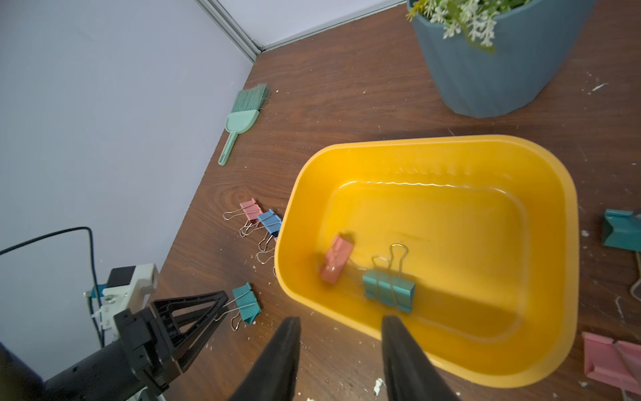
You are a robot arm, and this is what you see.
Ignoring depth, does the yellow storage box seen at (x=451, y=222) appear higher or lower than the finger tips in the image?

Higher.

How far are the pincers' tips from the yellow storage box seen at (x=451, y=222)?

18.9 centimeters.

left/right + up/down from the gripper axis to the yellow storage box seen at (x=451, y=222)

Right by 12.3 centimeters, down by 3.3 centimeters.

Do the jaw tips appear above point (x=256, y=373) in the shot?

Yes.

